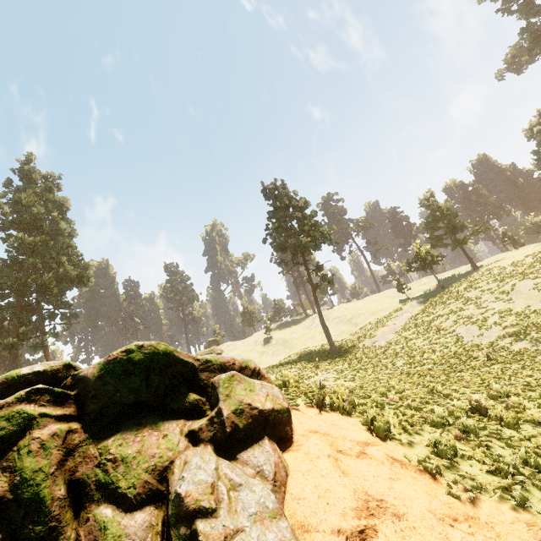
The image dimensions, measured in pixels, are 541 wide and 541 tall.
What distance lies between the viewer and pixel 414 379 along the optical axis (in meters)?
16.1

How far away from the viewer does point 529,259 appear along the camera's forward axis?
27.6 meters

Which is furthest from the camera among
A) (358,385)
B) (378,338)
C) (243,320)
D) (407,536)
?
(243,320)

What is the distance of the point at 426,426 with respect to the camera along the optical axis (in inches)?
292

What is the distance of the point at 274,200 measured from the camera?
120 feet

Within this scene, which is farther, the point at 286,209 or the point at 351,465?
the point at 286,209

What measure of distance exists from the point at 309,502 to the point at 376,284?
71.5 m

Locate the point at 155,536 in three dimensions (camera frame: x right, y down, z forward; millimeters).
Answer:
(-1617, 3726, 3791)

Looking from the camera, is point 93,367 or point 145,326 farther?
point 145,326

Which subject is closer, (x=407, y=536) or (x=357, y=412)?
(x=407, y=536)

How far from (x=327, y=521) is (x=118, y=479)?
3.18 metres

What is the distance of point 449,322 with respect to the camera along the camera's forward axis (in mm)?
24125

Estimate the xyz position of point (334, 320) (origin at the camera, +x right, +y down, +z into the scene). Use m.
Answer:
(11.03, 8.69, 46.75)

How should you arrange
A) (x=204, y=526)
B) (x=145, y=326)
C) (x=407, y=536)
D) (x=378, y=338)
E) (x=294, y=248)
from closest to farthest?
(x=204, y=526) → (x=407, y=536) → (x=378, y=338) → (x=294, y=248) → (x=145, y=326)

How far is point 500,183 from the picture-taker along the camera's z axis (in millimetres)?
67750

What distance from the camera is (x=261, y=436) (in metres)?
5.07

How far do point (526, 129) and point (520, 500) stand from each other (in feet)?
166

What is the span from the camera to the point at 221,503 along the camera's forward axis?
374 centimetres

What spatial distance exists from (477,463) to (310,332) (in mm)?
41910

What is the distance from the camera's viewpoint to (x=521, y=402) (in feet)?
29.9

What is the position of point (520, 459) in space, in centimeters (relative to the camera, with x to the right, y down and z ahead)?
(561, 425, 608)

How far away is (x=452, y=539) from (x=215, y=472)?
3.73 metres

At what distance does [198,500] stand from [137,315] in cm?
8603
